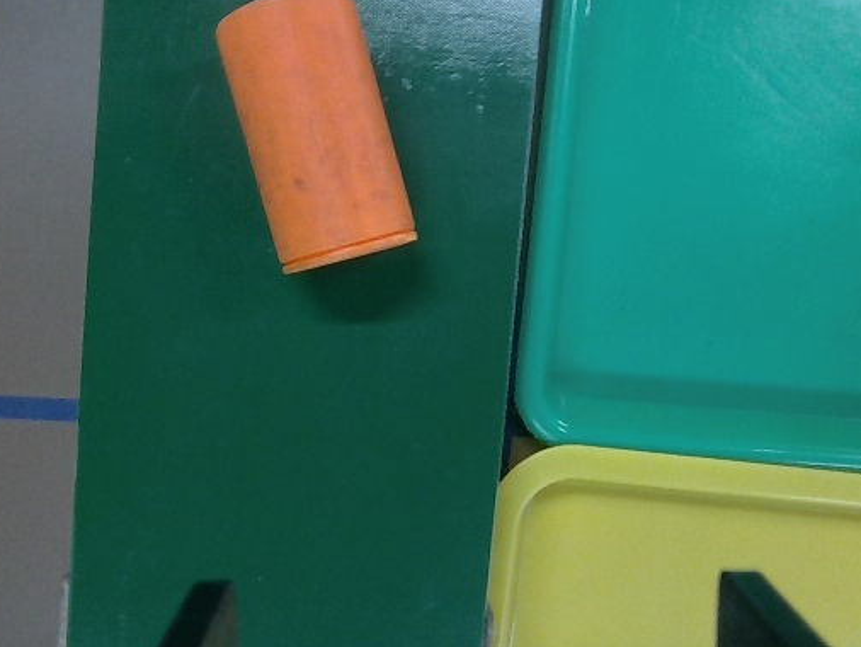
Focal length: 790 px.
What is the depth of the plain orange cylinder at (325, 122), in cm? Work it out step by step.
Actual span ~ 4.4 cm
Opposite edges: (247, 143), (382, 108)
Span in pixels = sqrt((382 - 247)**2 + (143 - 108)**2) = 139 px
Distance from the camera = focal length * actual span / span in pixels = 790 * 4.4 / 139 = 25.0 cm
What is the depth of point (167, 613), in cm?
28.0
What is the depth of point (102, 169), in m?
0.268
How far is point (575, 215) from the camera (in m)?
0.351
